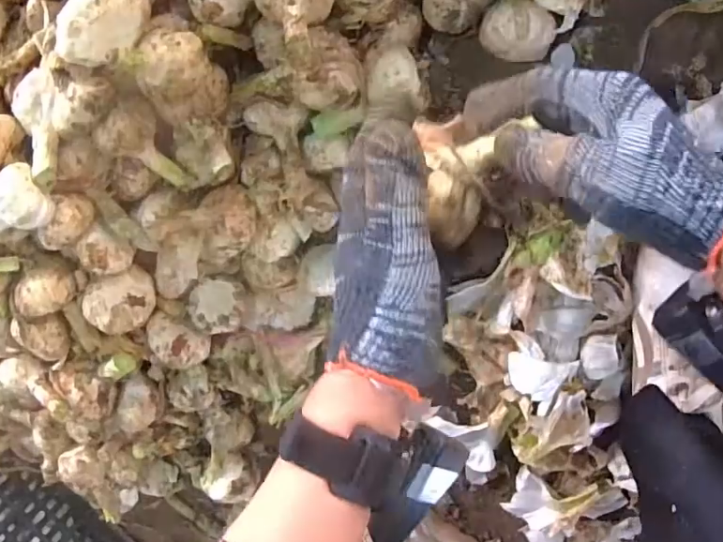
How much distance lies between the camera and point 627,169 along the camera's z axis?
0.216 meters

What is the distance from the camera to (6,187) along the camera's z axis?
337 millimetres

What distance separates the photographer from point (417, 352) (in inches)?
10.50

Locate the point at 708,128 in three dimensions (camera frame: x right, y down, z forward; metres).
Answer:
(0.255, -0.108, 0.360)

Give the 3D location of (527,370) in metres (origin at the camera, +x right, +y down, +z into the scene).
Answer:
(0.131, 0.077, 0.437)

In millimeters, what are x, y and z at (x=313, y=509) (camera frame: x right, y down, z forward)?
(-22, 109, 248)

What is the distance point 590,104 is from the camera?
0.782 ft

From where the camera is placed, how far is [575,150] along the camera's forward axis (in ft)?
0.749

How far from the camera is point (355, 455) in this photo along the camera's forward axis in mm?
261

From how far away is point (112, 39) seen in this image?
30.7cm

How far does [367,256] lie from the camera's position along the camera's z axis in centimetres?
26.5

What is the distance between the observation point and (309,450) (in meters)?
0.263
